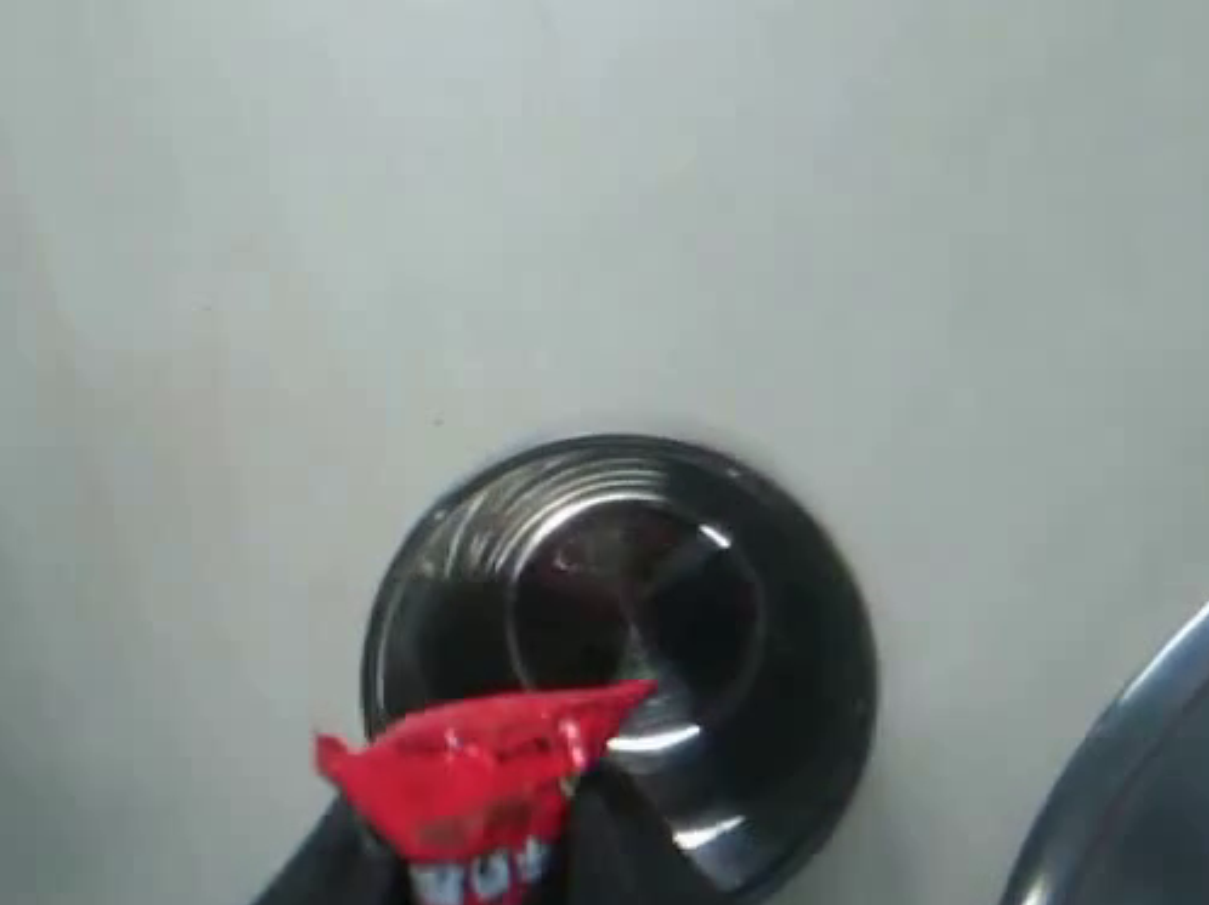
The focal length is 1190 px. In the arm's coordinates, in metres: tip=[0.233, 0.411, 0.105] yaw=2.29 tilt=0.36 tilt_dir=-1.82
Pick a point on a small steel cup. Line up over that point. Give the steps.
Small steel cup: at (697, 610)
Spot straight below the gripper: (495, 849)
Offset right in the picture ≈ 0.017 m
Offset up in the picture ≈ 0.012 m
Picture right, in the arm's axes = (cos(yaw), sin(yaw)) = (cos(2.29), sin(2.29)) = (-0.659, 0.752)
Picture up, in the arm's axes = (-sin(yaw), cos(yaw)) = (-0.752, -0.659)
Move = offset right × picture right + offset up × picture up = 0.017 × (-0.659, 0.752) + 0.012 × (-0.752, -0.659) = (-0.020, 0.005) m
Target = tip + move = (0.233, 0.411) + (-0.020, 0.005) = (0.213, 0.416) m
Distance to move = √((-0.020)² + 0.005²) = 0.021 m
Lined up to begin with (within 0.02 m)? 0.021 ≥ 0.02, so no
